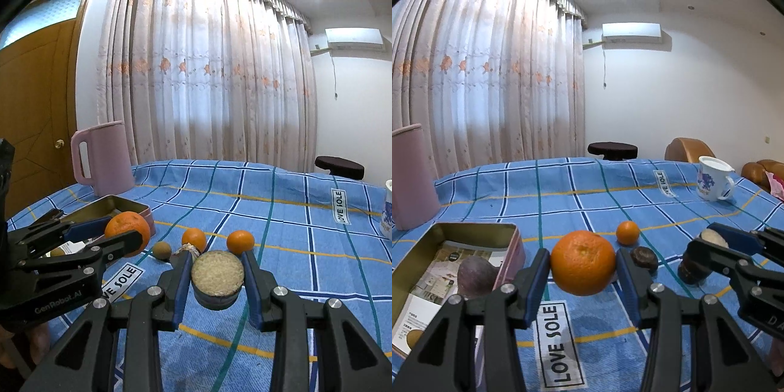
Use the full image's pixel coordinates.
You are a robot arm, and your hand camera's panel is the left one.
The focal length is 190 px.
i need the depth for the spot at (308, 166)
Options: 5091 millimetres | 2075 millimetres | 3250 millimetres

2075 millimetres

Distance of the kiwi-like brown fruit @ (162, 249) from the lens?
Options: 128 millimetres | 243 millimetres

243 millimetres

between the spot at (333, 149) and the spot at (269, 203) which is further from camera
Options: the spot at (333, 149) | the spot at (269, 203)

the spot at (333, 149)

